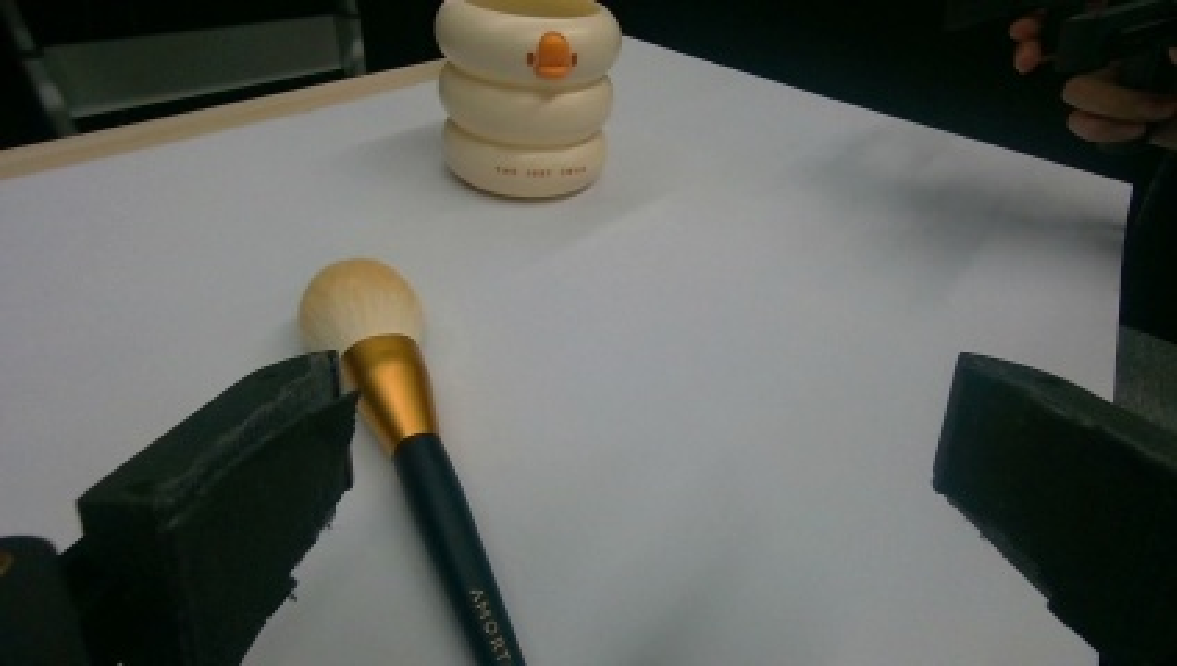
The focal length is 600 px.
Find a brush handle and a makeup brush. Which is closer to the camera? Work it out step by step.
Brush handle: at (423, 464), depth ≈ 19.0 cm
Makeup brush: at (362, 320), depth ≈ 22.4 cm
Depths: 19.0 < 22.4
Answer: brush handle
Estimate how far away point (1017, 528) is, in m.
0.075
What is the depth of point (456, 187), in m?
0.365
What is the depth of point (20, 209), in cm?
29.9
